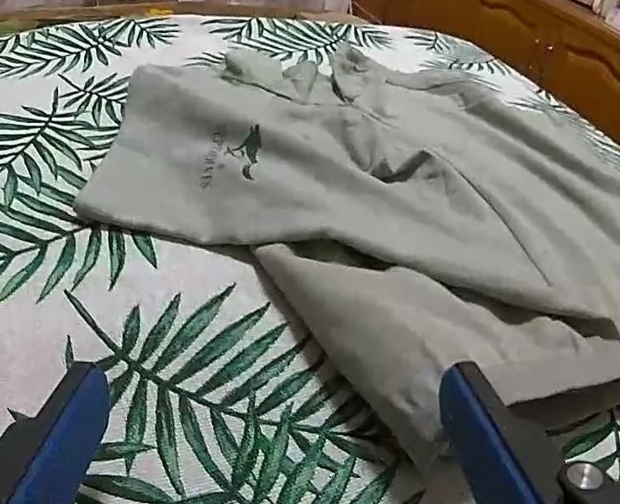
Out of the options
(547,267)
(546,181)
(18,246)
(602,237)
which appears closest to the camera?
(18,246)

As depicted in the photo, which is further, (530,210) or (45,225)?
(530,210)

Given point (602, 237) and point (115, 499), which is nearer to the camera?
point (115, 499)

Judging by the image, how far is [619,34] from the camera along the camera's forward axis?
116.1 centimetres

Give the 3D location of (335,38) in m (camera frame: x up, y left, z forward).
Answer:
(0.183, -0.024, 0.423)

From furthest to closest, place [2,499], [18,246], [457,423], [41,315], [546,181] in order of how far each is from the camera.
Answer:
[546,181] → [18,246] → [41,315] → [457,423] → [2,499]

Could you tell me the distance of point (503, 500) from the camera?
79 millimetres

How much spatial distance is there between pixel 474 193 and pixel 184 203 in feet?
0.446

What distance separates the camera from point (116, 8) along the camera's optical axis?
1.196 meters

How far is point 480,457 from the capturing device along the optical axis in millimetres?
93

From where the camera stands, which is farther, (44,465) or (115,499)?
(115,499)

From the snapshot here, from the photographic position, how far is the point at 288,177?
0.730 ft

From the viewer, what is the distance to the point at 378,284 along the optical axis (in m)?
0.173

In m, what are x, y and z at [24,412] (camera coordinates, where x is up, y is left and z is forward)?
(-0.048, 0.082, 0.131)

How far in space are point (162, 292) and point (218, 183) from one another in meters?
0.060

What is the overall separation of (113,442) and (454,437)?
0.091 m

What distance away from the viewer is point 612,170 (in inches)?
12.11

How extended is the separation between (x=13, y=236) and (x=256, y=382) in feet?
0.375

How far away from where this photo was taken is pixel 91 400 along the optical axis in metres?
0.104

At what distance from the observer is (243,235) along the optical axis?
201 mm

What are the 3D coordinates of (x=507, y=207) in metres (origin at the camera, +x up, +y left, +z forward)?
(0.022, -0.100, 0.249)

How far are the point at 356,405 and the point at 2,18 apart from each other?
4.461 ft

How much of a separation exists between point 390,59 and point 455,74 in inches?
2.18
